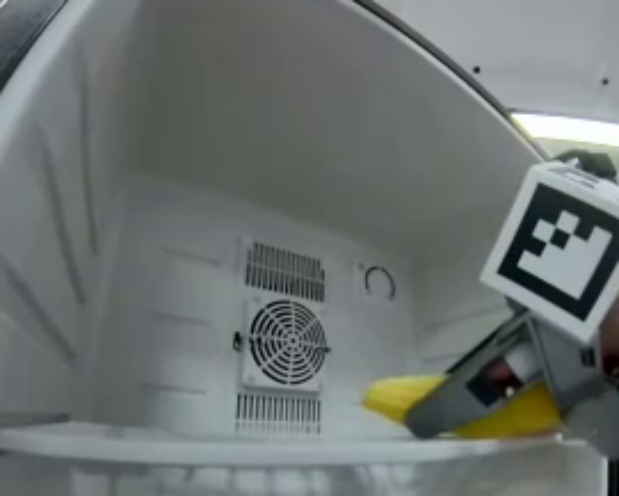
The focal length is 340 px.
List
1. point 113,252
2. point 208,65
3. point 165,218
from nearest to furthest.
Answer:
point 208,65 < point 113,252 < point 165,218

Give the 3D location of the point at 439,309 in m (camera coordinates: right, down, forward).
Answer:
(0.156, 0.069, 0.396)

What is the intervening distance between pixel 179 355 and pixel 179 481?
0.350ft

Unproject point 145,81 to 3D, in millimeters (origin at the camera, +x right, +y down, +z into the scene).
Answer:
(-111, -121, 229)

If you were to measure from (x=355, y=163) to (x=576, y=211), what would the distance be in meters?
0.201

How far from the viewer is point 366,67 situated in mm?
238

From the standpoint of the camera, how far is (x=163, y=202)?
12.49 inches

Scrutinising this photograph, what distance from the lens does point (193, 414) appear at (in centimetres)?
25.1

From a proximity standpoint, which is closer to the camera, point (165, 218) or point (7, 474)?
point (7, 474)

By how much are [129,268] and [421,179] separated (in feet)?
0.914

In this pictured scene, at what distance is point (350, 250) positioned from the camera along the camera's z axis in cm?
41.9

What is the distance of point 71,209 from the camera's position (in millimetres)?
147

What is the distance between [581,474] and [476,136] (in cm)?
29.5

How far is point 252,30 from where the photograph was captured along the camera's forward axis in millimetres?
214

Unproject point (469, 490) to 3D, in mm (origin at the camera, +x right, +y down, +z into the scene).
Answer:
(168, 234, 271)

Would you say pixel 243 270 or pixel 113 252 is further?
pixel 243 270

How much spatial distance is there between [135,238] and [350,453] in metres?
0.257

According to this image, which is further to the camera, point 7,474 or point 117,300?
point 117,300

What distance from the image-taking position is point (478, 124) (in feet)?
0.898

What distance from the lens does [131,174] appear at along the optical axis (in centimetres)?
30.3

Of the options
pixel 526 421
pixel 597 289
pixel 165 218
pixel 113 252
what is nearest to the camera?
pixel 597 289

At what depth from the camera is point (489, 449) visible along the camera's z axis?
172 millimetres

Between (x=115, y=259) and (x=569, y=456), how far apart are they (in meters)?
0.422
